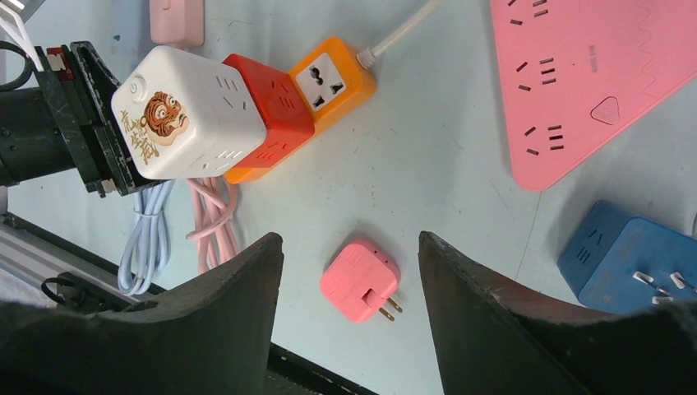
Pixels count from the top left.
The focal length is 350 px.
(1) If you stretched a string from the point at (127, 123) straight to the point at (602, 172), how long would it be, in cm?
Solution: 30.2 cm.
(2) Check the photo: how much farther is the point at (127, 123) than the point at (189, 307), in cm?
Solution: 11.5 cm.
(3) the depth at the point at (619, 65), in cm?
Solution: 20.1 cm.
(4) From the camera, how far is the point at (471, 380), in cm?
Solution: 8.5 cm.
(5) Give me the range from the camera to the point at (128, 123). Answer in cm.
Solution: 18.7 cm.
